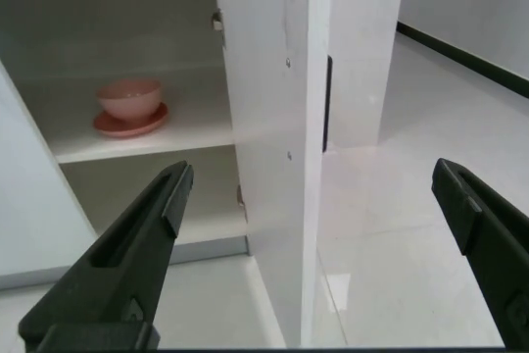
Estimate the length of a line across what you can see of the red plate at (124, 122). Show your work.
Actual size ≈ 16.1 cm
Endpoints: (94, 127), (167, 117)
Size in pixels = √((167 - 94)² + (127 - 117)²) = 74 px
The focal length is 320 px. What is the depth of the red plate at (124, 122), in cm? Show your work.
Distance = focal length · actual size / size in pixels = 320 · 16.1 / 74 = 69.6 cm
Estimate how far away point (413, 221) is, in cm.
102.1
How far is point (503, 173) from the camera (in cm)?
122.9
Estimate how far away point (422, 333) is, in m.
0.750
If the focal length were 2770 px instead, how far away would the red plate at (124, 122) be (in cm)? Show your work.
Distance = focal length · actual size / size in pixels = 2770 · 16.1 / 74 = 602.7 cm
